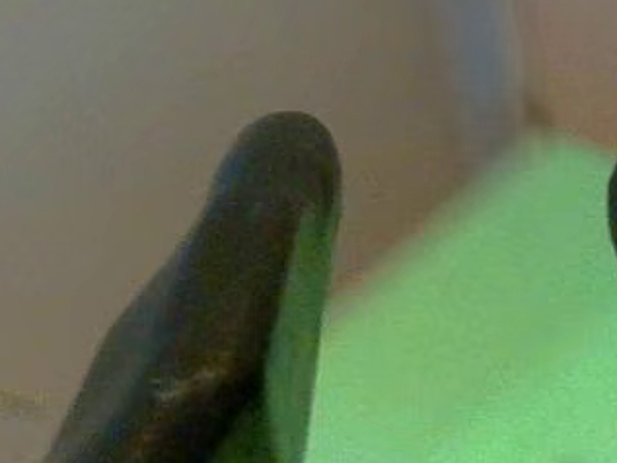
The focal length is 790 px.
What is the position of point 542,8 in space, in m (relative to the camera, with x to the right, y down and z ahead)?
(0.263, -0.251, 0.847)

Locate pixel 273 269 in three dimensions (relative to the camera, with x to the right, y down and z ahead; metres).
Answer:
(-0.003, 0.003, 0.068)

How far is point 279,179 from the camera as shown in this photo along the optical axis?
0.080 meters

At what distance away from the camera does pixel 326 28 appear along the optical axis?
811mm

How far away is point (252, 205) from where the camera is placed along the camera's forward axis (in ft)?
0.246

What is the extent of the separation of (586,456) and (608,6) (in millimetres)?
602

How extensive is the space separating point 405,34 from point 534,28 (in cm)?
15.0

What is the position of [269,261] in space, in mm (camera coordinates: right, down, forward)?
(-3, 2, 69)

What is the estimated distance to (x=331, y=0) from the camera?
0.812 meters

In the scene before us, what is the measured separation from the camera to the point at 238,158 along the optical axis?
8.7 centimetres

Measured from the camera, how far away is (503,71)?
933mm

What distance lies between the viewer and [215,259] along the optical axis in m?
0.068

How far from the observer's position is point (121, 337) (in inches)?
2.58

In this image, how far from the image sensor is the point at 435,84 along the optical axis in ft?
3.080
